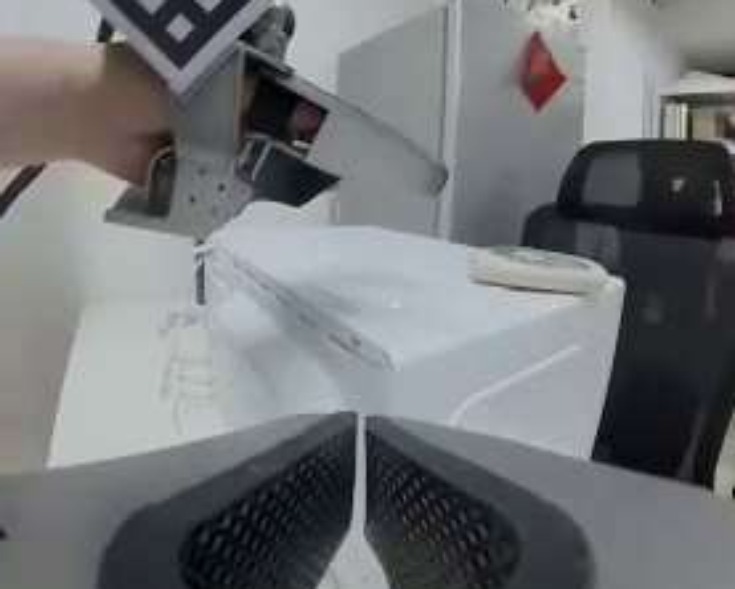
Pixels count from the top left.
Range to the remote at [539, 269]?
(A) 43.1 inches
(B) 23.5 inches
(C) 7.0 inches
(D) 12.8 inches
D
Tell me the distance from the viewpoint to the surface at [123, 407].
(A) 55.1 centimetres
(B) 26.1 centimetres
A
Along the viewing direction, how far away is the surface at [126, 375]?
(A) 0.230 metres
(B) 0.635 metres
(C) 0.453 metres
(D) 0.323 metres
B
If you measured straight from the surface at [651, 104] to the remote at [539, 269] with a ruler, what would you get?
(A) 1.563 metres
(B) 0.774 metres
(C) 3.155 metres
C
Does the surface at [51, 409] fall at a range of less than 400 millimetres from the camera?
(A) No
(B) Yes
A
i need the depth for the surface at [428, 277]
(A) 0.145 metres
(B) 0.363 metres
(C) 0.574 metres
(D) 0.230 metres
B
